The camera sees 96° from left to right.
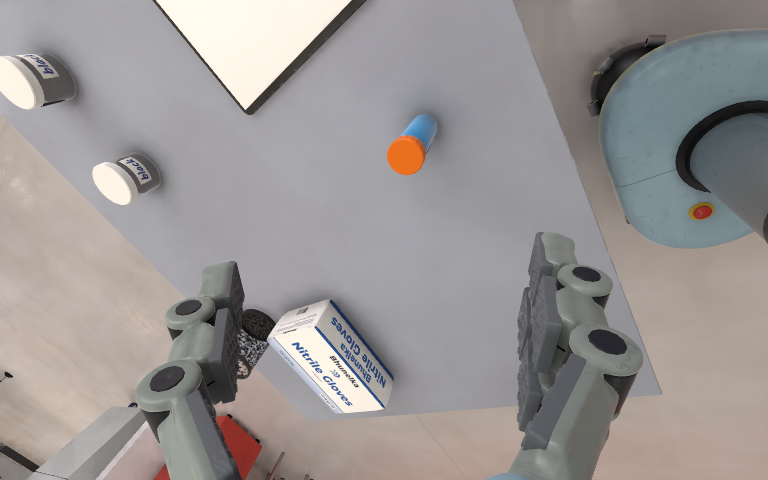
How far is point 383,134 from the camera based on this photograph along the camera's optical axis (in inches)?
15.83

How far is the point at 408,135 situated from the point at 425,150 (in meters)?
0.02

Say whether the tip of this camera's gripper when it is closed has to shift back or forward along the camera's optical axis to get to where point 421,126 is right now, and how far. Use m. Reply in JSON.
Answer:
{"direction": "forward", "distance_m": 0.193}

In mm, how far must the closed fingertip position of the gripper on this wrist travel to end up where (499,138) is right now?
285

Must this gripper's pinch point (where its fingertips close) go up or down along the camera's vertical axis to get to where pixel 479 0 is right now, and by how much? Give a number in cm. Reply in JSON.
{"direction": "up", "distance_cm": 23.2}

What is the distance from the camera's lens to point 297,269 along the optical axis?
56.8 cm

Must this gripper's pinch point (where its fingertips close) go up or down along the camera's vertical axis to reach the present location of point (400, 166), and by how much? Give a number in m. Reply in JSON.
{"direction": "up", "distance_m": 0.083}

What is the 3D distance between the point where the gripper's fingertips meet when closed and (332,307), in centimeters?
45.1

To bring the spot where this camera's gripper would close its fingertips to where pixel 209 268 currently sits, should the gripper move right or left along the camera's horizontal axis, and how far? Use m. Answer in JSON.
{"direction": "left", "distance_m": 0.068}

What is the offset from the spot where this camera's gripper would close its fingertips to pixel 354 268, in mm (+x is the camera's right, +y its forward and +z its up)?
(-45, 386, -28)

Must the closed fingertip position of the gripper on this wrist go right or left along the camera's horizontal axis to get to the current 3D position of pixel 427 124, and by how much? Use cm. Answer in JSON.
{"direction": "right", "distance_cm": 4.5}

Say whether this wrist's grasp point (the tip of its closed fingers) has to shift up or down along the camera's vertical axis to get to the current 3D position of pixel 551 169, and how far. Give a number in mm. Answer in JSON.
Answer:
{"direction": "up", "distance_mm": 93}

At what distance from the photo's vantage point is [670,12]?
2.723ft

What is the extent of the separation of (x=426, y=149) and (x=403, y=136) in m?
0.03

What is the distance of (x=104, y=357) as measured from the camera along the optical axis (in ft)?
9.70

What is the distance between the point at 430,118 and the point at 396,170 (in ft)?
0.30

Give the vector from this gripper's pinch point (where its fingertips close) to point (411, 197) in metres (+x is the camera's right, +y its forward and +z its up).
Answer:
(0.036, 0.292, 0.070)

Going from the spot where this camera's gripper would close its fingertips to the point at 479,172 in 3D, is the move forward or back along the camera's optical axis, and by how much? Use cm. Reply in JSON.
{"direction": "forward", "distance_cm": 25.0}

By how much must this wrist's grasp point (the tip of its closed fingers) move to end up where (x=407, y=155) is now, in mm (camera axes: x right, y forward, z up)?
(21, 161, 91)

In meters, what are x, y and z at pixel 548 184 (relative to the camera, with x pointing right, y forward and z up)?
(0.182, 0.381, 0.061)
